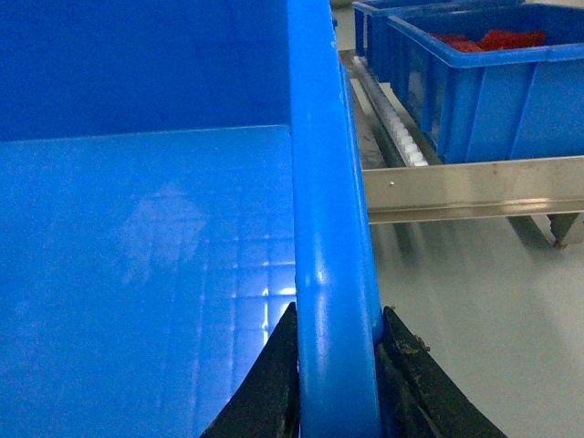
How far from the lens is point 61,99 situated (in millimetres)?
280

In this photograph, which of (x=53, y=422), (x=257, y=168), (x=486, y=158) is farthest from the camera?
(x=486, y=158)

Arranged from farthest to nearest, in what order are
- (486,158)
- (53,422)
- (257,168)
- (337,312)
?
(486,158), (257,168), (53,422), (337,312)

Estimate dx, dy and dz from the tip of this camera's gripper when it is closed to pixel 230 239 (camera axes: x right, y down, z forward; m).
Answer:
(-0.056, -0.015, 0.158)

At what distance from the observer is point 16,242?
0.271m

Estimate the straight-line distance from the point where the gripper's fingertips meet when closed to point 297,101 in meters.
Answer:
0.059

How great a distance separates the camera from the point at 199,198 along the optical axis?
27.7 centimetres

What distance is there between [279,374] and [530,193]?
0.627 metres

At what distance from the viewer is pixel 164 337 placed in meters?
0.231

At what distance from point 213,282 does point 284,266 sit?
0.048m

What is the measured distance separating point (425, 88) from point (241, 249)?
49.9 centimetres

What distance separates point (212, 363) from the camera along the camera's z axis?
0.219 m

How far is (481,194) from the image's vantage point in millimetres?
584

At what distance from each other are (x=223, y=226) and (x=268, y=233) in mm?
34

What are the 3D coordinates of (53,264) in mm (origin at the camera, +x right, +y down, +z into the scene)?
(-174, 26, 261)

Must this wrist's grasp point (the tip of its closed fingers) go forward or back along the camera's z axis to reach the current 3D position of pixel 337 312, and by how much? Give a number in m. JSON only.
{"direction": "back", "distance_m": 0.028}

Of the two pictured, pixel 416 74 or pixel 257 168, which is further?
pixel 416 74

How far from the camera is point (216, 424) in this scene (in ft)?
0.201

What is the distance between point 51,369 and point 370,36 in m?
0.981

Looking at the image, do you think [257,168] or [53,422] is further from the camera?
[257,168]

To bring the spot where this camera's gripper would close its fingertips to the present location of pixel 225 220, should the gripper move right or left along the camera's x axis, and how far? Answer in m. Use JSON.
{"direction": "left", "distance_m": 0.061}

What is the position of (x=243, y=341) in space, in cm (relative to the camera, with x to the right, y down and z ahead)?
(-3.3, 6.9, 22.3)

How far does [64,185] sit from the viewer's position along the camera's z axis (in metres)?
0.287

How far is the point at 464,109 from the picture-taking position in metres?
0.514

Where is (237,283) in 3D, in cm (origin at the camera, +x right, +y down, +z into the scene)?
(-4.0, 3.7, 24.2)

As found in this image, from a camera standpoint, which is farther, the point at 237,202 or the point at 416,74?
the point at 416,74

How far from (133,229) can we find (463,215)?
52.0cm
